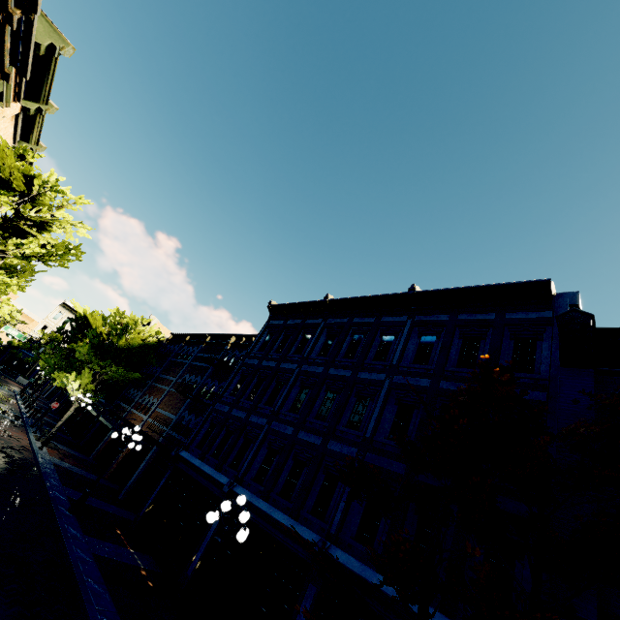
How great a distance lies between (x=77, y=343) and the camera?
27.8m

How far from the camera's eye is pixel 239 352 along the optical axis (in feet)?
72.1

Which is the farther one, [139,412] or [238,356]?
[139,412]

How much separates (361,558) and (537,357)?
25.4ft

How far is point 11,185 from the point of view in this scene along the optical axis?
12.8 m

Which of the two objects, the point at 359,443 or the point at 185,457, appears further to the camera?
the point at 185,457

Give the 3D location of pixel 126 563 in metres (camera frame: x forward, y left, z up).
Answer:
(10.97, 6.50, -8.96)

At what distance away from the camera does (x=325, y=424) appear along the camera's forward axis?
12.2m

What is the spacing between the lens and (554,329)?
974 centimetres

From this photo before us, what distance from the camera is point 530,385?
888 centimetres

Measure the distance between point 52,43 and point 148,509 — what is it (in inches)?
798

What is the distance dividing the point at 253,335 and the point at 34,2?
56.4 feet

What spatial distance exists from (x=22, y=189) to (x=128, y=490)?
1655cm

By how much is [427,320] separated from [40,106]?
21757mm

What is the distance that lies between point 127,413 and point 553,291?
2906 cm

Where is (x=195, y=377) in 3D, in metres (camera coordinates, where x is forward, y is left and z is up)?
(23.20, 8.59, -5.04)

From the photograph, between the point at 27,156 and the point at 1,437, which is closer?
the point at 27,156

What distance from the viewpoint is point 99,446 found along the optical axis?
79.0 ft

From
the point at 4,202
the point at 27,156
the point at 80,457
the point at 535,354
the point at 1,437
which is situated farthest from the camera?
the point at 80,457

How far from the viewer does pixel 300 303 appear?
723 inches

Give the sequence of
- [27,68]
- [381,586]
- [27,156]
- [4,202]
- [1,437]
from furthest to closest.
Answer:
1. [1,437]
2. [27,156]
3. [4,202]
4. [27,68]
5. [381,586]

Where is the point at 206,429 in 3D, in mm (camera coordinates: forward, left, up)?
(16391, 5455, -6326)

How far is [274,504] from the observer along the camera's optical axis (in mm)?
11141
